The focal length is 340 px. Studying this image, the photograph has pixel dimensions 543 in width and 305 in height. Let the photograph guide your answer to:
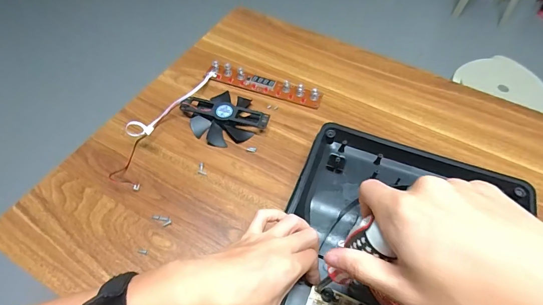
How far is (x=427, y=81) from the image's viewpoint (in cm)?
61.0

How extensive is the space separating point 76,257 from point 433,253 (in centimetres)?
40.8

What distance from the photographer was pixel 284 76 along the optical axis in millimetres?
599

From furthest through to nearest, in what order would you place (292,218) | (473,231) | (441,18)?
(441,18)
(292,218)
(473,231)

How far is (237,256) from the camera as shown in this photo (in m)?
0.318

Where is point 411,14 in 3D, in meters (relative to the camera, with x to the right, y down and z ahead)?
(1.025, -1.014, 2.460)

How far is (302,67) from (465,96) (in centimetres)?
29.1

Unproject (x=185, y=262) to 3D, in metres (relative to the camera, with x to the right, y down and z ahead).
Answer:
(-0.078, 0.099, 0.304)

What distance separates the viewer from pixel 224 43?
661mm

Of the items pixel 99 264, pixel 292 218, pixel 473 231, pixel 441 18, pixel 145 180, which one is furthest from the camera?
pixel 441 18

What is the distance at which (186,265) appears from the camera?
0.985 feet

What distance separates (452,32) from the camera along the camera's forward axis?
242.2 centimetres

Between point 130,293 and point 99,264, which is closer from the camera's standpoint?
point 130,293

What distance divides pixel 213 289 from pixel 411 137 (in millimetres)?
393

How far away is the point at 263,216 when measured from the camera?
36.4 cm

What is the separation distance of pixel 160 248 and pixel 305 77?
0.371m

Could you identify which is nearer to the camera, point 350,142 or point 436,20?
point 350,142

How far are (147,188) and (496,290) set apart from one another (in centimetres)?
41.2

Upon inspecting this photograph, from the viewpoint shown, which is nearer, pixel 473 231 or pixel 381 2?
pixel 473 231

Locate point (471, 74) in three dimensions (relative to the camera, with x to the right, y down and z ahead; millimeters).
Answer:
(632, -248, 1063)

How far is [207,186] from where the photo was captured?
470mm

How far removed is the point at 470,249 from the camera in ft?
0.566

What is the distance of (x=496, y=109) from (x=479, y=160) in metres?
0.130
